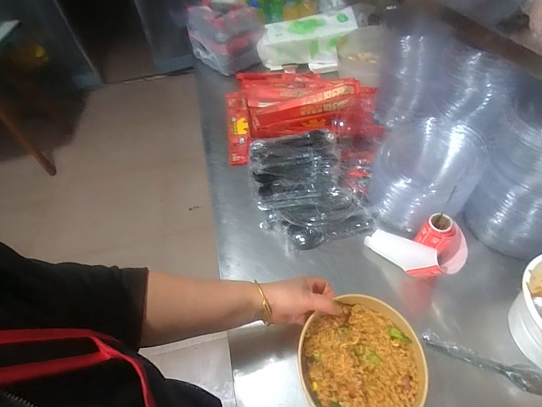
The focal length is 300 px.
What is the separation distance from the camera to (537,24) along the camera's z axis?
419 millimetres

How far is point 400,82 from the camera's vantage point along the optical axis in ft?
2.282

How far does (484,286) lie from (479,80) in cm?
36.5

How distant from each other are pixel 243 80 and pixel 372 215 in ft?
2.189

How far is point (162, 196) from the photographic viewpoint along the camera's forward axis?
209.9cm

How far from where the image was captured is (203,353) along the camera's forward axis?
119.6 centimetres

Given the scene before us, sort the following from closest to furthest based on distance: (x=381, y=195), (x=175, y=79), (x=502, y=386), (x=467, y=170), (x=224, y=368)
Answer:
1. (x=502, y=386)
2. (x=467, y=170)
3. (x=381, y=195)
4. (x=224, y=368)
5. (x=175, y=79)

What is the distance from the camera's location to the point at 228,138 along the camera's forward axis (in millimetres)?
789

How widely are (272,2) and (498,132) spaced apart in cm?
91.8

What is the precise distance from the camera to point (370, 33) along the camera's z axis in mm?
897

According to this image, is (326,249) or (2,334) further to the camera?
(326,249)

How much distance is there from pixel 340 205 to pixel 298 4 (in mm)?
863

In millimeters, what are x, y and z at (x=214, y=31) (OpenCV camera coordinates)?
(-168, -516, 901)

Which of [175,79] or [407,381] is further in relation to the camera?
[175,79]

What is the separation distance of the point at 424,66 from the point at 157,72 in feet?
7.993

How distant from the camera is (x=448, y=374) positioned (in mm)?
420

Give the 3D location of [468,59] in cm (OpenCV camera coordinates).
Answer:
(34.3, -25.0, 52.1)

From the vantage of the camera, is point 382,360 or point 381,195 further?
point 381,195

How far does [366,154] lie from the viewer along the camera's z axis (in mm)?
716

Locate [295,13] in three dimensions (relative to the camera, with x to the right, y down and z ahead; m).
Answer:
(0.089, -0.689, 1.088)

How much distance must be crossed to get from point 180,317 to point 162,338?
3.9 cm

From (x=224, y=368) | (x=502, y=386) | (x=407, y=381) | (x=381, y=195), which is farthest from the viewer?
(x=224, y=368)

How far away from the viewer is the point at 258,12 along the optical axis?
37.22 inches
